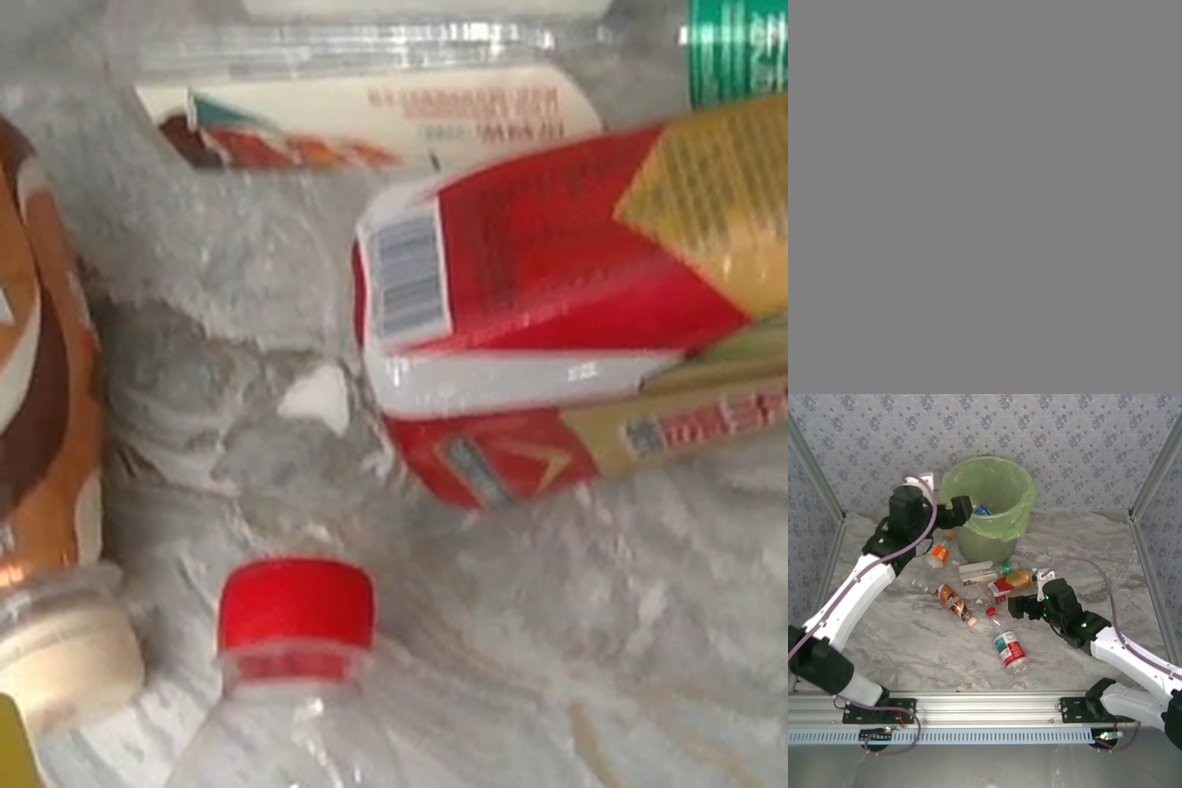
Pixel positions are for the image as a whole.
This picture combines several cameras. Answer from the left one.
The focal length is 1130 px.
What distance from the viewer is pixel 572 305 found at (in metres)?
0.212

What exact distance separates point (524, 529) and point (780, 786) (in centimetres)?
8.0

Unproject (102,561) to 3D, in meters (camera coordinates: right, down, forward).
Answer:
(-0.068, 0.039, 0.283)

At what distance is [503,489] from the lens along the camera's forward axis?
0.809ft

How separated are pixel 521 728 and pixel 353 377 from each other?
0.101 metres

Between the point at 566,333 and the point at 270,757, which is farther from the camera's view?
the point at 270,757

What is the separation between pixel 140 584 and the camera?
30.0 cm

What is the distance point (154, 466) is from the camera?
0.314 m

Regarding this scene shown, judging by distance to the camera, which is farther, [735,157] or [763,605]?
[763,605]

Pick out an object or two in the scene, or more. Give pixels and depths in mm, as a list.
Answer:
- green-banded bottle (509, 10): 266 mm
- red-and-gold bottle (737, 270): 203 mm
- red-capped bottle (296, 777): 259 mm

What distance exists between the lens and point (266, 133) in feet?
0.957

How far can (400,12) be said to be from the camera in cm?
27.5

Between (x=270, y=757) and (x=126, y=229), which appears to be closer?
(x=270, y=757)

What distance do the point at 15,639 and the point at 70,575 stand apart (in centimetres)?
1.7

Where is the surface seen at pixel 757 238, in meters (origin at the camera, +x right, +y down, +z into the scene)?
(0.068, -0.029, 0.202)

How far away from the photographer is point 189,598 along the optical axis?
0.293 metres

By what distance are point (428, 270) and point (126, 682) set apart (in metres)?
0.122

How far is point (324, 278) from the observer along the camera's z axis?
319mm
